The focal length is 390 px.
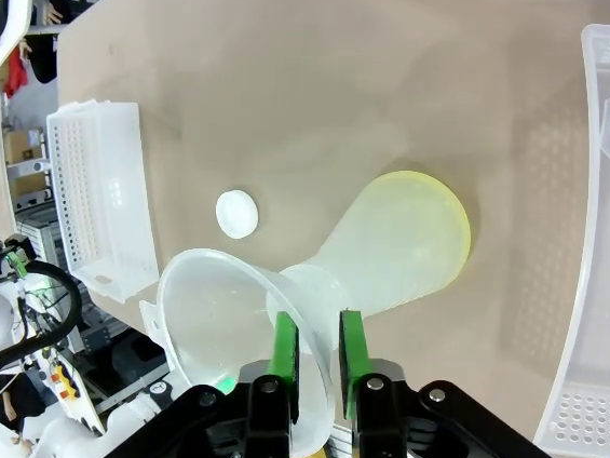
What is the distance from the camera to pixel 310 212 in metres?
0.381

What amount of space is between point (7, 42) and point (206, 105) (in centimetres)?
101.4

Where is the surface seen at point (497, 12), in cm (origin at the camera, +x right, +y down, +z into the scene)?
(14.4, -16.3, 23.7)

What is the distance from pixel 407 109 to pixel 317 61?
3.79 inches

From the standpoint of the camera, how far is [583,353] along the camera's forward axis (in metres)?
0.257

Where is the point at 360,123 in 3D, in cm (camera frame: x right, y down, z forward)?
(4.8, -9.1, 32.7)

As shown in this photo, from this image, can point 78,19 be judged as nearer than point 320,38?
No

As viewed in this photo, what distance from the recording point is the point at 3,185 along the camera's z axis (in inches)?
44.85

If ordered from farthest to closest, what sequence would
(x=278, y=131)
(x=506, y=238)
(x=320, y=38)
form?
(x=278, y=131)
(x=320, y=38)
(x=506, y=238)

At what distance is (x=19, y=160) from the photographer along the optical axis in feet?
8.507

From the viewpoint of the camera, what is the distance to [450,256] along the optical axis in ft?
0.893

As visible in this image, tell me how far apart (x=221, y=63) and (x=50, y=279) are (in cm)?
145.2

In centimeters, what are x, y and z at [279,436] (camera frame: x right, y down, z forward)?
(-0.6, 4.7, 8.0)

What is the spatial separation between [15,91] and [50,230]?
3044 millimetres

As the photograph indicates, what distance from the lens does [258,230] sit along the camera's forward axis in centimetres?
42.7

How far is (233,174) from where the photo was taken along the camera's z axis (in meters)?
0.426

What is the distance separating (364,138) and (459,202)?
0.099 meters

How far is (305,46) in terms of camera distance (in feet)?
1.104

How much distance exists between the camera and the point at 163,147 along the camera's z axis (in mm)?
488

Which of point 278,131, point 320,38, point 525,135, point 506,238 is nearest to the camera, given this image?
point 525,135

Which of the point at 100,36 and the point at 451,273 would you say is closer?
the point at 451,273

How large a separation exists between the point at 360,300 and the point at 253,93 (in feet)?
0.893
